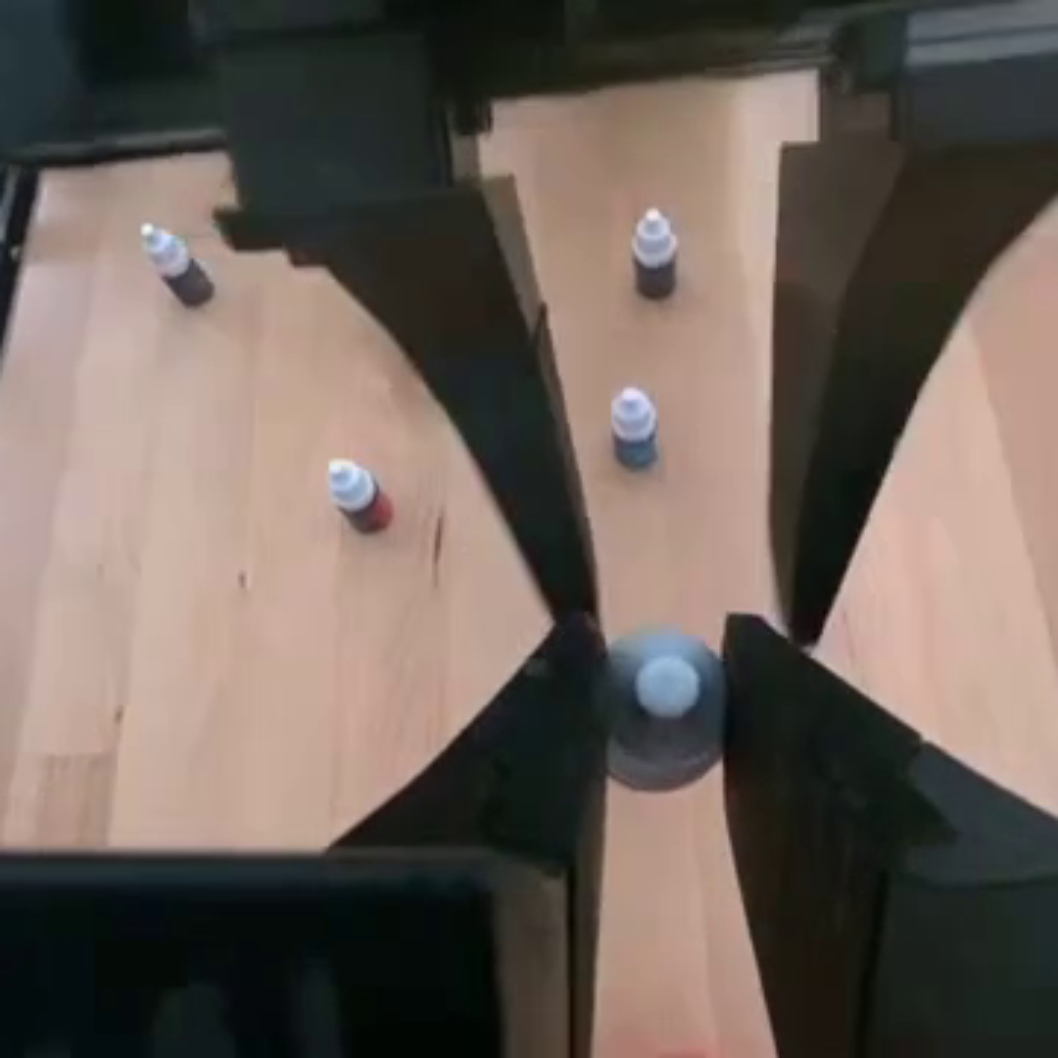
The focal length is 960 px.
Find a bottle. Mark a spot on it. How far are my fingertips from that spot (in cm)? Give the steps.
Where the fingertips would meet: pixel (655, 690), depth: about 10.9 cm
Bottle: pixel (168, 251), depth: about 44.9 cm
Ahead = object depth - fingertip depth = 44.9 - 10.9 = 34.0 cm
Right of the fingertips: about -19.7 cm
Down from the fingertips: about -14.9 cm
Distance = sqrt(ahead^2 + right^2 + down^2) = sqrt(34.0^2 + (-19.7)^2 + (-14.9)^2) = 42.0 cm
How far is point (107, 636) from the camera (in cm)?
41.6
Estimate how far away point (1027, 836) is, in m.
0.061
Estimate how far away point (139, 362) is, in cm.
47.2
